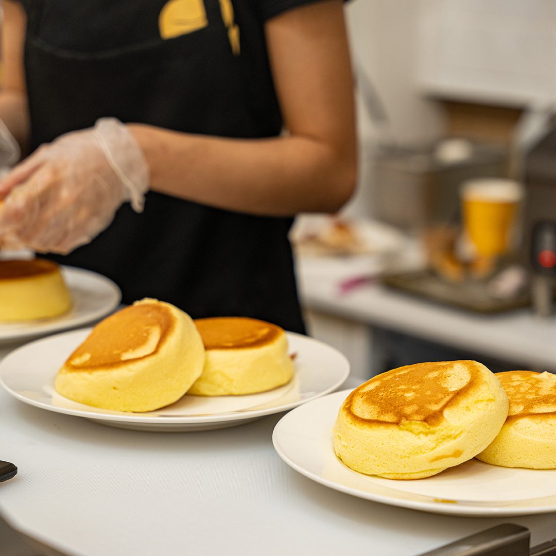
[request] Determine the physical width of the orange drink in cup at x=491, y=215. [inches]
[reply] 3.5 inches
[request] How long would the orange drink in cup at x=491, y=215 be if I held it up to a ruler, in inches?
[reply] 5.1 inches
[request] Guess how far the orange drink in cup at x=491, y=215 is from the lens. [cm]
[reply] 202.9 centimeters
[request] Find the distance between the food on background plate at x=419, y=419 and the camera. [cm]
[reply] 88.4 centimeters
